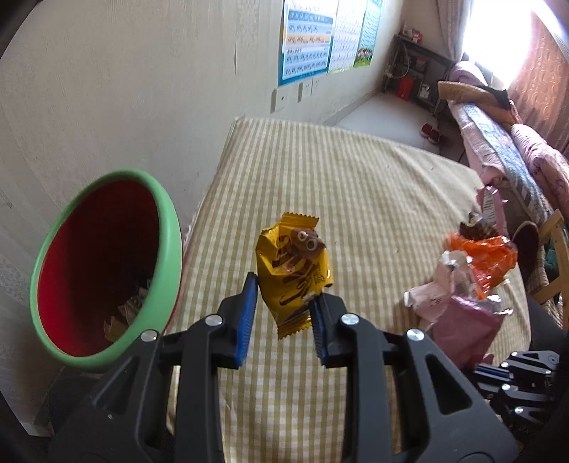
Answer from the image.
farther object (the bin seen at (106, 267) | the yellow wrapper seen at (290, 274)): bin
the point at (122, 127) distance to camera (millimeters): 302
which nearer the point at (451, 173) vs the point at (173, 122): point at (451, 173)
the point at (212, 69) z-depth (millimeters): 395
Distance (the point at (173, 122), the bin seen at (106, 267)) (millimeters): 331
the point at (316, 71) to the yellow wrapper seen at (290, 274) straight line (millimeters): 942
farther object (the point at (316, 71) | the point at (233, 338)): point at (316, 71)
